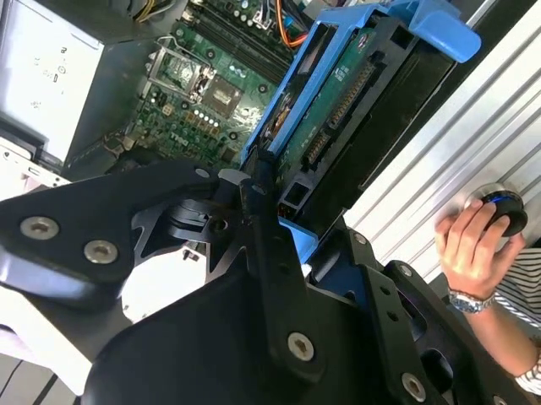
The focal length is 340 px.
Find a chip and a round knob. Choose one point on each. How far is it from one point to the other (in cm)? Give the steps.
Chip: at (222, 97), depth: about 43.0 cm
Round knob: at (510, 204), depth: about 44.7 cm
Difference across the image: about 40.9 cm
Depth difference = 44.7 - 43.0 = 1.7 cm
Straight-line distance = sqrt(difference across the image^2 + depth difference^2) = sqrt(40.9^2 + 1.7^2) = 40.9 cm
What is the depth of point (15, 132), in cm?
32.1
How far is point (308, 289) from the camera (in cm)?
8.3
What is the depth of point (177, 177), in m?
0.105
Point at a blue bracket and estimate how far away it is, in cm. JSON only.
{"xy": [433, 20], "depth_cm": 9.4}
